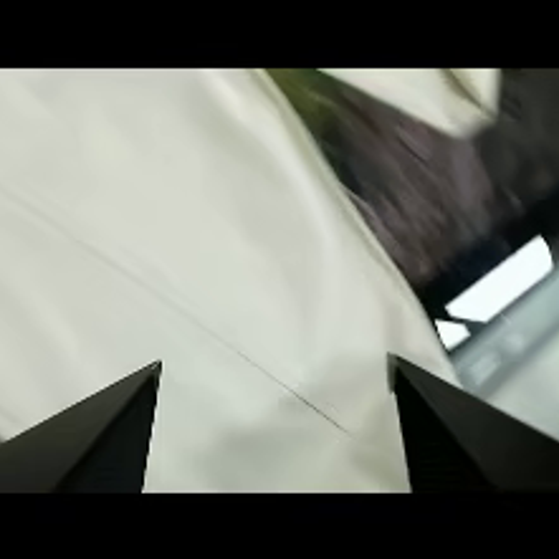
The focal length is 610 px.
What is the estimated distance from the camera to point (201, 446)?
366 millimetres

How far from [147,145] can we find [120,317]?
99mm

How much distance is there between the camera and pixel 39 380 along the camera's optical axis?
1.042ft

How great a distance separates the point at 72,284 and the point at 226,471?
0.150m

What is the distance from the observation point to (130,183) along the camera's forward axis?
1.114ft

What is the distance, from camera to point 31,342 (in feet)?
1.032

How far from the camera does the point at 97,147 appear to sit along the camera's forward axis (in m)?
0.328

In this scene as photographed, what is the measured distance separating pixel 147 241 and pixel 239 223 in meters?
0.055

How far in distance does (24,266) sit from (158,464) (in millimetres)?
137

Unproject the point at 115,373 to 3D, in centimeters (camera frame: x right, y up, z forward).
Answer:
(-9.2, -5.2, 33.6)

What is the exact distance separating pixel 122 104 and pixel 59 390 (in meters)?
0.158

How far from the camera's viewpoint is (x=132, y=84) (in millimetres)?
326

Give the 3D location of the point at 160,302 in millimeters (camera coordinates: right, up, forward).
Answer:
(-69, -13, 353)

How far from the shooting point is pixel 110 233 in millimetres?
335

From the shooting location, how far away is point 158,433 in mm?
351

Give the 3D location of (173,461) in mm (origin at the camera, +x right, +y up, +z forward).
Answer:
(-64, -109, 360)

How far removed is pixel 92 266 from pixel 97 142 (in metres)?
0.067

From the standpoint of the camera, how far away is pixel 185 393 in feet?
1.197
